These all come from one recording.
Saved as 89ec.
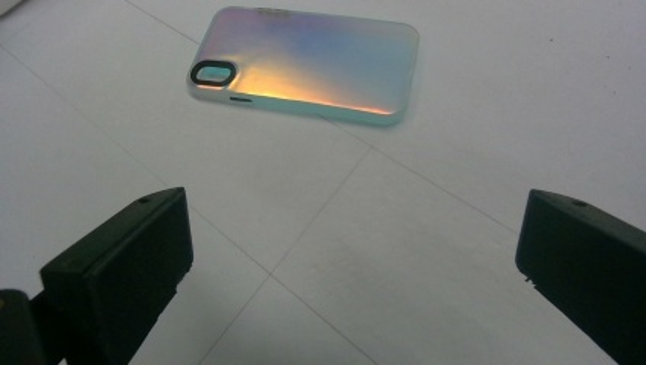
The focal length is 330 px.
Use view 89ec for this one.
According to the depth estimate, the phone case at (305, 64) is 22 centimetres from the camera.
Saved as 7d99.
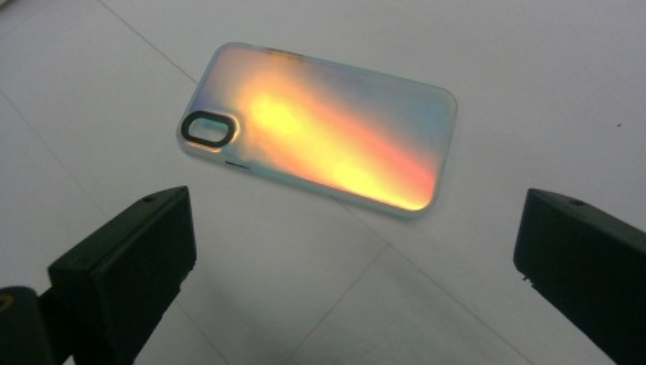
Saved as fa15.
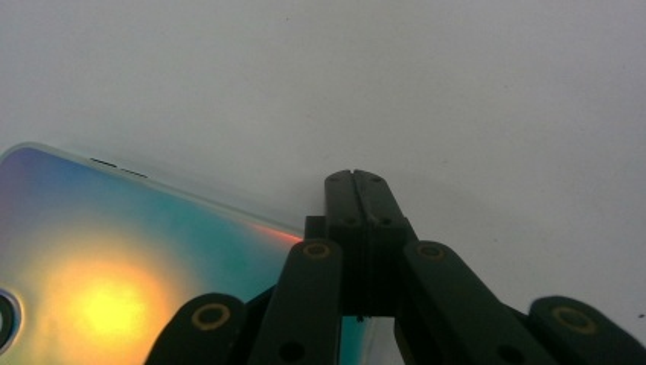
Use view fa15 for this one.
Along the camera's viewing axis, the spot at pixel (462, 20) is 13 centimetres out.
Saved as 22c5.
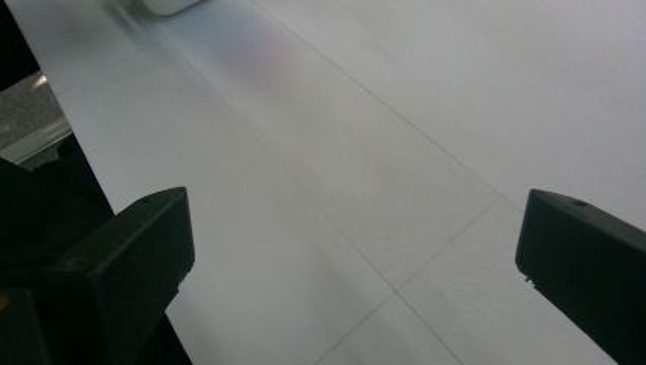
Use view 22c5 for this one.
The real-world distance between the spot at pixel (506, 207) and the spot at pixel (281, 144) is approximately 16 centimetres.
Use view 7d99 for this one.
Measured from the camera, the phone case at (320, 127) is 18 centimetres away.
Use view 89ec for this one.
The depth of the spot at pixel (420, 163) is 19 centimetres.
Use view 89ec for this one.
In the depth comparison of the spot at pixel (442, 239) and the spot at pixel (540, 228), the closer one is the spot at pixel (540, 228).
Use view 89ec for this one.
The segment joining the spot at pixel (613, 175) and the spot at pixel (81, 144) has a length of 32 centimetres.
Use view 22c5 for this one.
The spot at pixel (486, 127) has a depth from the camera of 24 centimetres.
